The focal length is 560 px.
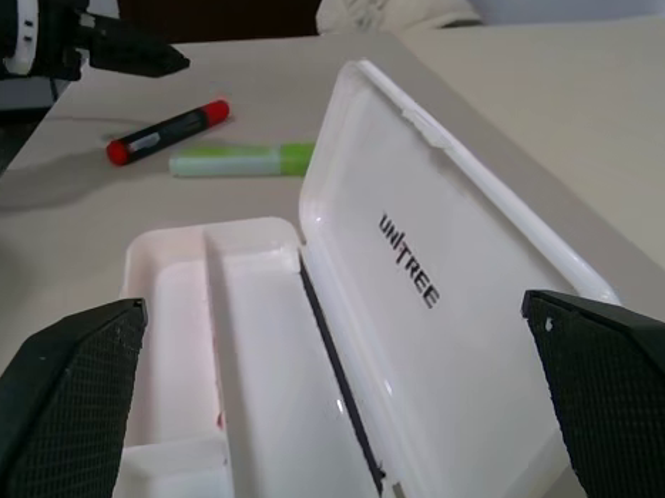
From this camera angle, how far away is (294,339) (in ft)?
0.773

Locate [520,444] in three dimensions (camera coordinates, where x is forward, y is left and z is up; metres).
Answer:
(0.130, -0.043, -0.045)

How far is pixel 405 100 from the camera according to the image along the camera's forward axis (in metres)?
0.204

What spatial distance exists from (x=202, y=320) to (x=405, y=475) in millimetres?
117

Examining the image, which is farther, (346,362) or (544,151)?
(544,151)

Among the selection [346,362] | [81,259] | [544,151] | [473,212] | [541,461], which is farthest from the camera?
[544,151]

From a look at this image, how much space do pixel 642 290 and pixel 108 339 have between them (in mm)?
266

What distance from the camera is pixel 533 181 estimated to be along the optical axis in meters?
0.371

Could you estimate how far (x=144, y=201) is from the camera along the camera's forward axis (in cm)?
33.9

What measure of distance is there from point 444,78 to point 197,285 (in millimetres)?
369

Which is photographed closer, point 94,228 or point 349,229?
point 349,229

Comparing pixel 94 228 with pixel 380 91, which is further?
pixel 94 228

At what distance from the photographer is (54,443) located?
0.061 meters

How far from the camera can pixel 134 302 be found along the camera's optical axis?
0.096 m

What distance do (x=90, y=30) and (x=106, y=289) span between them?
191 millimetres

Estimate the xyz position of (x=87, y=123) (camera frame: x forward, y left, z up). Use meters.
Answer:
(0.444, 0.200, 0.103)

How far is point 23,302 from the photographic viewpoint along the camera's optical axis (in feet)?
0.847

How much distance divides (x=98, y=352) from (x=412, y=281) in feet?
0.418

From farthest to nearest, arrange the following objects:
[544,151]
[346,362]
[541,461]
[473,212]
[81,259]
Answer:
[544,151]
[81,259]
[346,362]
[473,212]
[541,461]

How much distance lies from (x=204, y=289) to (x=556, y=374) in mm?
194

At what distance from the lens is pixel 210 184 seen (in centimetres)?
36.1

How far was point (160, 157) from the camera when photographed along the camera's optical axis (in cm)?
39.1

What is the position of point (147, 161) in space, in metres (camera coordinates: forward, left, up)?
(0.386, 0.130, 0.062)
